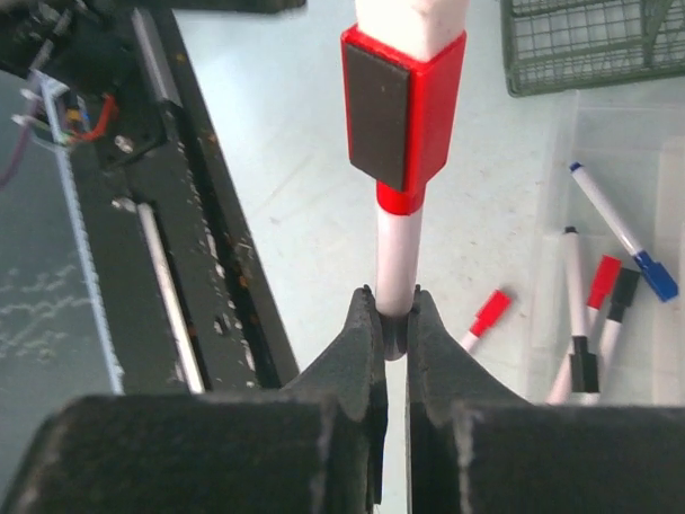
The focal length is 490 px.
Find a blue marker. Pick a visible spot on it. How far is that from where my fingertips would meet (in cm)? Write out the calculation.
Where the fingertips would meet: pixel (397, 298), depth ≈ 14.9 cm
Blue marker: pixel (656, 274), depth ≈ 29.4 cm
Forward = object depth - fingertip depth = 29.4 - 14.9 = 14.5 cm
Right of the fingertips ≈ 15.6 cm
Down from the fingertips ≈ 0.2 cm
Total distance = sqrt(forward^2 + right^2 + down^2) = sqrt(14.5^2 + 15.6^2 + 0.2^2) = 21.3 cm
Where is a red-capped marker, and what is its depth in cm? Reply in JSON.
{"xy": [403, 43], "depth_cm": 5.9}
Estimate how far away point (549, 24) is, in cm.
35.9
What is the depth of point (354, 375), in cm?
8.3
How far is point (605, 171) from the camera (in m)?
0.33
